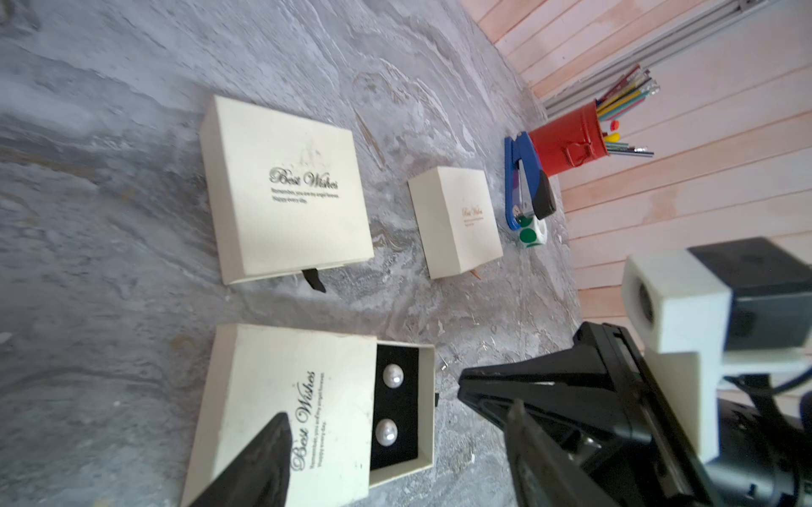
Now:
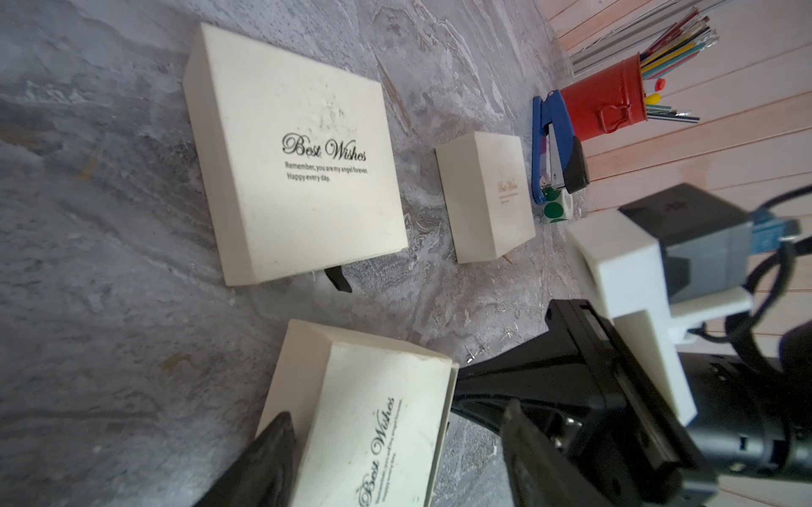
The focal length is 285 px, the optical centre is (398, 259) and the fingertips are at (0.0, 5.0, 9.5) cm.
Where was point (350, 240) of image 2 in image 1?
[322, 248]
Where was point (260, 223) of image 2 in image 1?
[250, 231]
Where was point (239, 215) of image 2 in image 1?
[234, 225]
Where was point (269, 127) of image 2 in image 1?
[259, 163]
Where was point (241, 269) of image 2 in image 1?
[234, 268]
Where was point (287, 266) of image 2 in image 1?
[269, 264]
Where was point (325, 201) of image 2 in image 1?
[302, 218]
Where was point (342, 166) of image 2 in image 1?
[318, 192]
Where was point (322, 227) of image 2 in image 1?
[299, 237]
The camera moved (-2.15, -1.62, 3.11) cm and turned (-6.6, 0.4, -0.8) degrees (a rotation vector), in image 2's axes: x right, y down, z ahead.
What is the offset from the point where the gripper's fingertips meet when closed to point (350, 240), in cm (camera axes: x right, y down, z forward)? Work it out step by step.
Match in image 1: (322, 248)
Lens distortion: small
With the camera's turn undone = (322, 248) rotated by (6.6, -0.4, 0.8) degrees = (319, 214)
Parallax in x = 319 − 350 = -31 px
Pixels from centre = 319 − 398 = -79 px
Depth = (focal length × move right − pixels from centre × move ahead) / parallax = (285 × (-2.15) − (-79) × 3.11) / (-31) = (-612.75 − (-245.69)) / (-31) = -367.06 / (-31) = 11.8 cm
Right of the camera = (x − centre x) × depth / focal length = (350 − 398) × 11.8 / 285 = -2.0 cm
Down from the camera = (y − centre y) × depth / focal length = (240 − 259) × 11.8 / 285 = -0.8 cm
Offset = (right, down, depth) − fingertips = (-2.0, -0.8, 11.8) − (0.0, 5.0, 9.5) = (-2.0, -5.8, 2.3) cm
Between the fingers? no
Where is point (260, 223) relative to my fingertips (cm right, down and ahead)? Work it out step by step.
Match in image 1: (250, 231)
Lens distortion: small
With the camera's turn undone = (250, 231) rotated by (6.6, -0.4, 0.8) degrees = (245, 195)
Parallax in y = 195 − 223 = -28 px
Pixels from centre = 195 − 259 = -64 px
Depth = (focal length × move down − pixels from centre × move ahead) / parallax = (285 × (-1.62) − (-64) × 3.11) / (-28) = (-461.7 − (-199.04)) / (-28) = -262.66 / (-28) = 9.4 cm
Right of the camera = (x − centre x) × depth / focal length = (260 − 398) × 9.4 / 285 = -4.6 cm
Down from the camera = (y − centre y) × depth / focal length = (223 − 259) × 9.4 / 285 = -1.2 cm
Offset = (right, down, depth) − fingertips = (-4.6, -1.2, 9.4) − (0.0, 5.0, 9.5) = (-4.6, -6.2, -0.1) cm
Between the fingers? no
